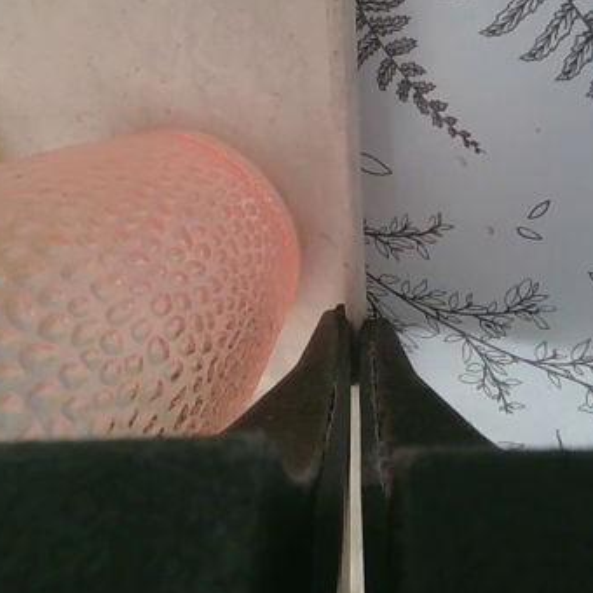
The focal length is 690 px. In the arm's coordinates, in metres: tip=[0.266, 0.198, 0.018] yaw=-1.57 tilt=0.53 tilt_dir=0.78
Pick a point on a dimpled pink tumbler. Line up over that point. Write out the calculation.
Dimpled pink tumbler: pixel (35, 299)
Going straight down, the gripper lands at: (370, 318)
Gap right in the image ≈ -0.021 m
Gap up in the image ≈ 0.039 m
Image right, in the arm's axes = (cos(yaw), sin(yaw)) = (cos(-1.57), sin(-1.57)) = (0.001, -1.000)
Image up, in the arm's axes = (-sin(yaw), cos(yaw)) = (1.000, 0.001)
Move = gap right × image right + gap up × image up = -0.021 × (0.001, -1.000) + 0.039 × (1.000, 0.001) = (0.039, 0.021) m
Target = tip + move = (0.266, 0.198) + (0.039, 0.021) = (0.305, 0.219) m
Length of the move = √(0.039² + 0.021²) = 0.044 m
Lined up to begin with (within 0.02 m)? 0.044 ≥ 0.02, so no
